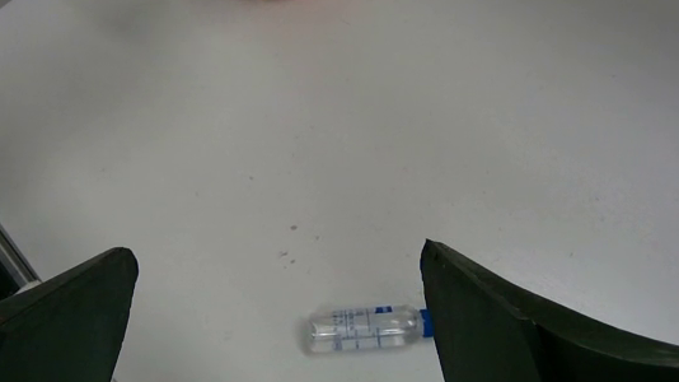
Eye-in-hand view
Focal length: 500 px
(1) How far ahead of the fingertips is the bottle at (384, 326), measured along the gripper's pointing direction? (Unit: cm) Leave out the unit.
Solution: 9.0
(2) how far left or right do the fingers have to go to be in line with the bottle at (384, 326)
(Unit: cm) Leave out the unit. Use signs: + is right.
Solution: 7.6
